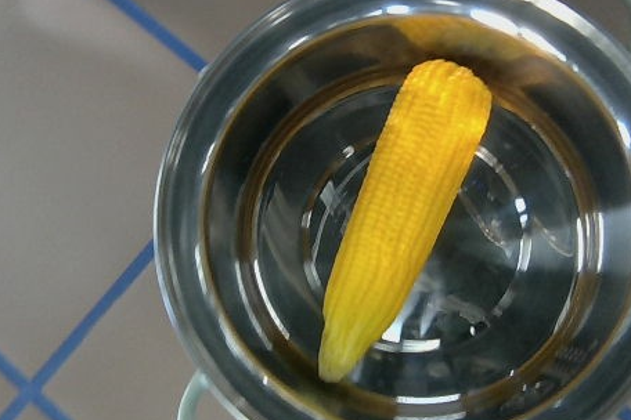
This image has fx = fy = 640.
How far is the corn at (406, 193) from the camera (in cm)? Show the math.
Real size ≈ 17.8 cm
Endpoints: (328, 382), (460, 66)
Size in the image = √((460 - 328)² + (382 - 66)²) = 342 px
Distance = focal length · real size / size in the image = 640 · 17.8 / 342 = 33.3 cm
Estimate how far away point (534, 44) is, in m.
0.304
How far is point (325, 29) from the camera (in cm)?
31.2
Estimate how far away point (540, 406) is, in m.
0.281
